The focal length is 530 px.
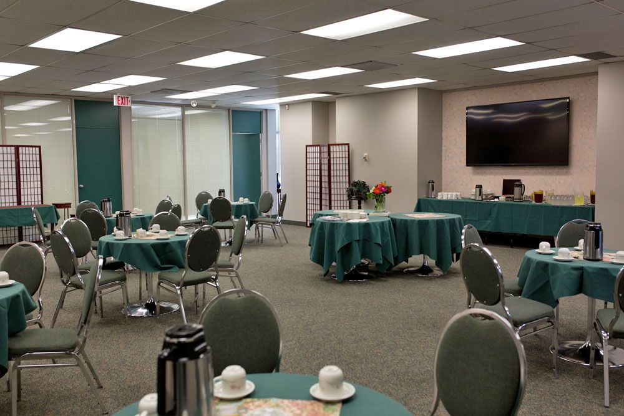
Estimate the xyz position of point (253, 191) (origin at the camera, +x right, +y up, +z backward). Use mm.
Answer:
(-1583, 452, -14242)

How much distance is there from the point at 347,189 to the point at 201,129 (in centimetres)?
449

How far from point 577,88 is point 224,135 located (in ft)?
26.8

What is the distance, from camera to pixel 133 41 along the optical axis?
5797mm

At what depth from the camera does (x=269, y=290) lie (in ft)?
20.7

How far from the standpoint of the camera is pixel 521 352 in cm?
189

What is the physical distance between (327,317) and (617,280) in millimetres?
2669

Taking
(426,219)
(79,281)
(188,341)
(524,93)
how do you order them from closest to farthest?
(188,341)
(79,281)
(426,219)
(524,93)

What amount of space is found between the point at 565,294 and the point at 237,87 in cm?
731

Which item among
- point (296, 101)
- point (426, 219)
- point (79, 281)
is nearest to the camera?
point (79, 281)

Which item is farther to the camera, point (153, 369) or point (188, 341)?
point (153, 369)

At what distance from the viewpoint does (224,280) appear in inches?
272

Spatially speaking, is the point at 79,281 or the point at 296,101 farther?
the point at 296,101

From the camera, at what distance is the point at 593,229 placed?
394 cm

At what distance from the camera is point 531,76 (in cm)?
870

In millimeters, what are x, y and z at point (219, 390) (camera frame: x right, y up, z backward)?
(-320, -629, -1832)

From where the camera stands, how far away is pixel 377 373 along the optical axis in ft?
12.5

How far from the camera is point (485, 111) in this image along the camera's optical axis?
9.78m

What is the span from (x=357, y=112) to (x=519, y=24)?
5797 millimetres

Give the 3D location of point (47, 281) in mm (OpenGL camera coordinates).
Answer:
(-3433, -957, -6891)

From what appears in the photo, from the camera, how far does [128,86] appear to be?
9.37m

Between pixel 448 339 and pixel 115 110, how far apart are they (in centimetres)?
1071

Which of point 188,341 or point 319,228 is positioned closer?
point 188,341
